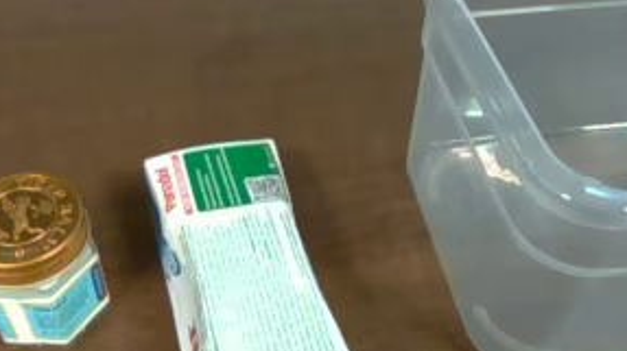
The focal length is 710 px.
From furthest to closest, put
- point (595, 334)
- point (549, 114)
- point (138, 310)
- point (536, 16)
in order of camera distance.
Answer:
point (549, 114), point (536, 16), point (138, 310), point (595, 334)

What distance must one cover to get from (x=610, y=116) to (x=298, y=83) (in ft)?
0.47

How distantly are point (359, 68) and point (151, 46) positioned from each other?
0.11 meters

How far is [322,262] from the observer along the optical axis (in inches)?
10.85

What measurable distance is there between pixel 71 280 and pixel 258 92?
0.15 meters

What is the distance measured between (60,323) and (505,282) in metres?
0.15

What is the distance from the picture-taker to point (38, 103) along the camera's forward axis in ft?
1.08

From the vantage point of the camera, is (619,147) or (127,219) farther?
(619,147)

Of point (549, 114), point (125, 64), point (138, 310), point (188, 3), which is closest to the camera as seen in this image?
point (138, 310)

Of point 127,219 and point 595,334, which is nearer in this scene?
point 595,334

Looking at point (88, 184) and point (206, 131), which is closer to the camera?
point (88, 184)

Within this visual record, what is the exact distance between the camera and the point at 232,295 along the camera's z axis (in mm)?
225

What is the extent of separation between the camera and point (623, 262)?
7.63 inches

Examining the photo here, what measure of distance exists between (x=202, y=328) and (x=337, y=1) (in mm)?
238

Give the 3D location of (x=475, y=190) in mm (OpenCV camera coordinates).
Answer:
(52, 5, 235)

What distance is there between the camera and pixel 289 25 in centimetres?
38.4

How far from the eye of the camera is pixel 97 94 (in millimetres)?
337

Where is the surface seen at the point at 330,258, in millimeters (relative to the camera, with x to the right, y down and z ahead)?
(6, 33, 277)

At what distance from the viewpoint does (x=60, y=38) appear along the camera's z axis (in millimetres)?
367

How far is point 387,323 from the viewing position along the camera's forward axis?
0.26m

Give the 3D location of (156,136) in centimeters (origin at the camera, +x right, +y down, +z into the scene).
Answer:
(-7.2, -1.8, 31.9)

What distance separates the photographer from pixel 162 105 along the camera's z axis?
1.096ft

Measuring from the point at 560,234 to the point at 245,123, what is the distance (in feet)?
0.58
